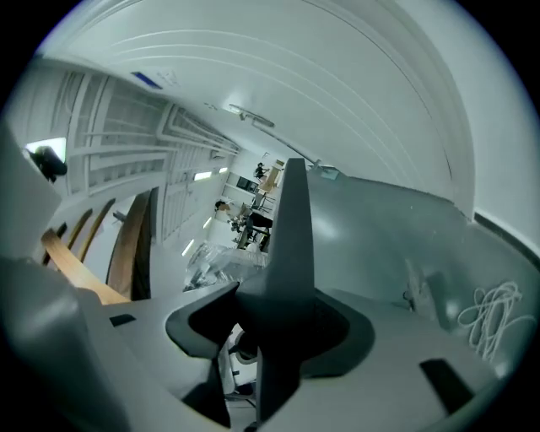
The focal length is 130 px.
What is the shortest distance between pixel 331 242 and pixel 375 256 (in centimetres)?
42.4

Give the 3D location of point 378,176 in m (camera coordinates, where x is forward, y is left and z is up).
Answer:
(0.644, -0.678, 0.267)

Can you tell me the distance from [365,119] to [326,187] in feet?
3.669

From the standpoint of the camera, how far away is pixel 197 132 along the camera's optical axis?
7.195 feet

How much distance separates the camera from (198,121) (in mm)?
2010

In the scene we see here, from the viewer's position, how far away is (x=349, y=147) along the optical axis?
553mm

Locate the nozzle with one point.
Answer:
(291,244)

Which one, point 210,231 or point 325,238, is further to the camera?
point 210,231

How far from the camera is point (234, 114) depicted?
3.203ft

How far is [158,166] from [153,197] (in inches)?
22.95

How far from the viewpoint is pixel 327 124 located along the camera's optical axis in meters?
0.472

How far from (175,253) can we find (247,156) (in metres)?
4.818

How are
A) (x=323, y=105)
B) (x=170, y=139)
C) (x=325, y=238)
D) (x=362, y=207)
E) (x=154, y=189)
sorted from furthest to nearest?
(x=154, y=189), (x=170, y=139), (x=325, y=238), (x=362, y=207), (x=323, y=105)

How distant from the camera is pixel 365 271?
60.0cm

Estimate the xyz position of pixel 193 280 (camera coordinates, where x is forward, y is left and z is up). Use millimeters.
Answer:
(906, 639, -510)

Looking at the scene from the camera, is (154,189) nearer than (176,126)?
No

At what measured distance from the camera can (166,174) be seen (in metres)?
1.908

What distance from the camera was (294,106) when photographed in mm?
454
